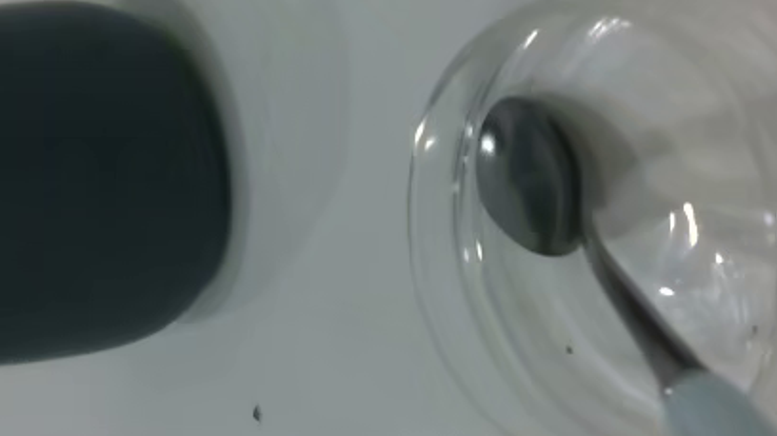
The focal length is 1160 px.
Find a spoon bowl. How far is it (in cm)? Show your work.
Location: (530, 178)
Edges: (522, 97), (531, 249)
Span in pixels = √((531 − 522)² + (249 − 97)²) = 152 px
True span ≈ 2.6 cm
Depth = focal length × true span / span in pixels = 1160 × 2.6 / 152 = 19.8 cm
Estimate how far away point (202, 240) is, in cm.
29.3
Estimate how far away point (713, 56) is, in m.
0.175
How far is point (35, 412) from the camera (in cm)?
44.3
